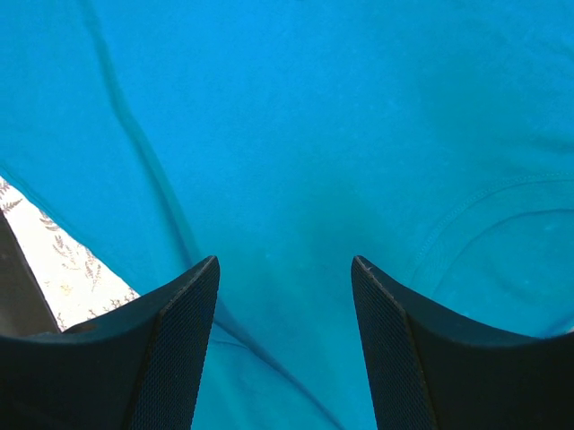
**Question:** Please report the distance between the lens and pixel x=193, y=152. In millimeters, please.
**Answer:** 256

**Question:** Measure the straight-line distance from pixel x=295, y=76 to pixel x=347, y=22. In millimeters, please.
**Answer:** 48

**Question:** Is pixel x=422, y=398 located more distant from the camera compared to pixel x=347, y=22? Return a boolean.
**Answer:** False

**Question:** How far does pixel x=247, y=295 lie from the point of view of this shot? In millimeters, please.
**Answer:** 247

**Question:** Pixel x=295, y=76 is how far from the camera? In millimeters, please.
**Answer:** 238

**Question:** How much distance separates the camera from pixel x=104, y=181? In millimeters, please.
**Answer:** 274

**Question:** How far off is pixel x=247, y=295 from pixel x=374, y=99? In millimeters, please.
**Answer:** 156

